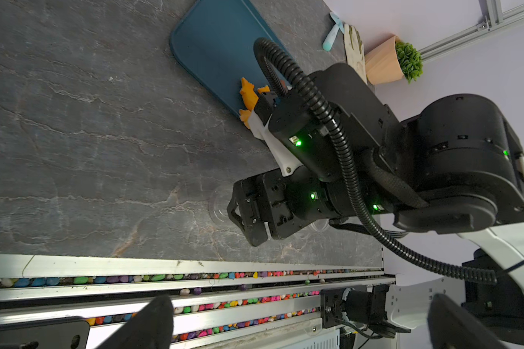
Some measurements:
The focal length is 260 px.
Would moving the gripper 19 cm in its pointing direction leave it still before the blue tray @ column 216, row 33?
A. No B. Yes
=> B. Yes
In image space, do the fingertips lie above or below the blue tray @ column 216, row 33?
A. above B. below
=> B. below
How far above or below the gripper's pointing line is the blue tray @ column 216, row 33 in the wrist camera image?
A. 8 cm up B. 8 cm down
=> A. 8 cm up
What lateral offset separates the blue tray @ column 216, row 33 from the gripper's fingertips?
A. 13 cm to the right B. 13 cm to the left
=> B. 13 cm to the left
